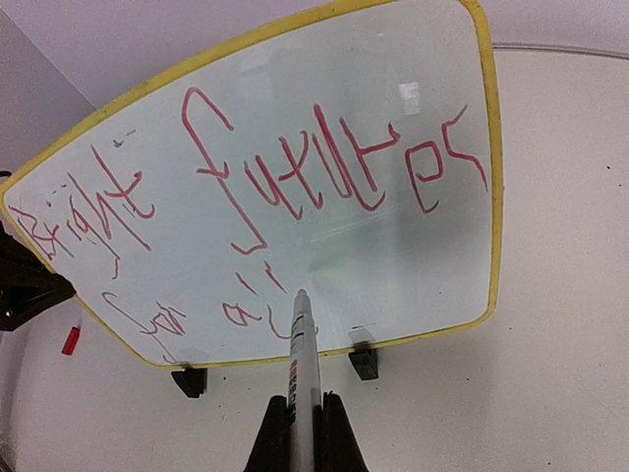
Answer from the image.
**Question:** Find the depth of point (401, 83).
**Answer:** 0.118 m from the camera.

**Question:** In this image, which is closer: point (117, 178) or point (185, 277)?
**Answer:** Point (117, 178) is closer.

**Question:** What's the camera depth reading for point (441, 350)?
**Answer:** Point (441, 350) sits about 0.232 m away.

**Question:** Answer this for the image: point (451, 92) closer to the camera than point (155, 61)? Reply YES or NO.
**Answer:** YES

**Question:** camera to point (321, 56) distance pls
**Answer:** Approximately 0.114 m.

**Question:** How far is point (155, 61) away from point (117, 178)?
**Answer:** It's about 0.510 m.

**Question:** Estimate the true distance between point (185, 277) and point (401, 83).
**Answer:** Straight line: 0.159 m.

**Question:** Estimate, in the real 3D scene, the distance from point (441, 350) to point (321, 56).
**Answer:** About 0.216 m.

